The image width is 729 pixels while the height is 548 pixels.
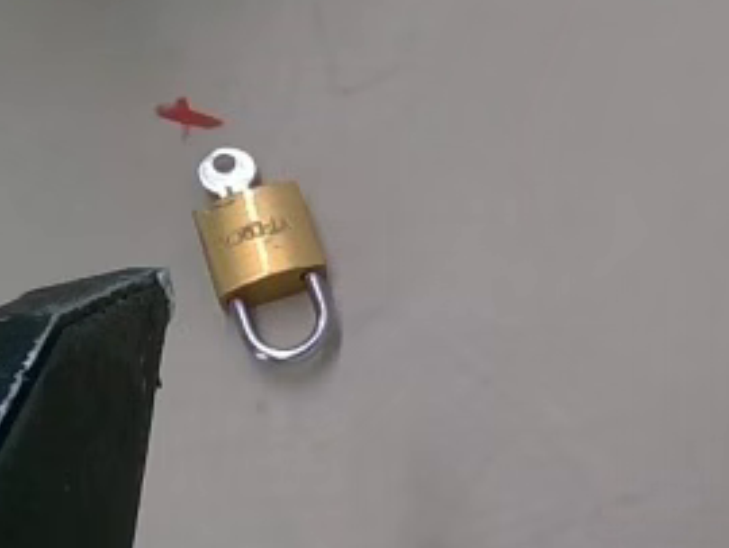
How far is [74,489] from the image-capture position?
0.076 metres

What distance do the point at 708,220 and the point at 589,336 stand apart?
41 millimetres

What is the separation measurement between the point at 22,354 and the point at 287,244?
0.154 m

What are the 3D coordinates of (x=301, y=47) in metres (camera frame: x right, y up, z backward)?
(-0.015, 0.056, -0.263)

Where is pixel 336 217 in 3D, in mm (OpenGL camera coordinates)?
(-6, 13, -238)

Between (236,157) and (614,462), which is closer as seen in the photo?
(614,462)

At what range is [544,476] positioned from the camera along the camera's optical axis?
0.207 meters

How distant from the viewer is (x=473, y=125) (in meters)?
0.249

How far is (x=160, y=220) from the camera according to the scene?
239 millimetres

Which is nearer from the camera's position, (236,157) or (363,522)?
(363,522)

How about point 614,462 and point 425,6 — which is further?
point 425,6

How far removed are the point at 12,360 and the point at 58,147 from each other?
0.614ft

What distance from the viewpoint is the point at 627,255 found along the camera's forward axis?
230 mm

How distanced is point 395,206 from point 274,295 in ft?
0.113

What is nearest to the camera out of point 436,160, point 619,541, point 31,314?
point 31,314

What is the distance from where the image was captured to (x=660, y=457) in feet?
0.680

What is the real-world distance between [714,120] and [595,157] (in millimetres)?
31

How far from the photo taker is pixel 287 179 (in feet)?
0.800

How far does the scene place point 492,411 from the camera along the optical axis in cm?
21.4

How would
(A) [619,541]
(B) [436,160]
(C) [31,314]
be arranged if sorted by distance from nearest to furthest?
1. (C) [31,314]
2. (A) [619,541]
3. (B) [436,160]

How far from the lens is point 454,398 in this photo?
21.6cm

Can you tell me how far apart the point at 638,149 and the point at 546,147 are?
0.070 ft

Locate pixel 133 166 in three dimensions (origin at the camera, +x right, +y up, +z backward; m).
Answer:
(-0.052, 0.025, -0.247)
